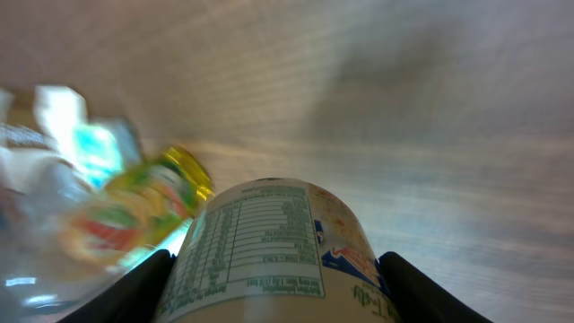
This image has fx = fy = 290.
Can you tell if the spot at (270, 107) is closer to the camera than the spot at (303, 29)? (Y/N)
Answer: N
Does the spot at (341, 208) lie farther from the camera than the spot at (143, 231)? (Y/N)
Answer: N
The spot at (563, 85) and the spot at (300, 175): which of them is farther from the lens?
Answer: spot at (300, 175)
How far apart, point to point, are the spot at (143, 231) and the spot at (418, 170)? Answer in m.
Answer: 0.189
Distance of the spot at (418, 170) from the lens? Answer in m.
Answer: 0.188
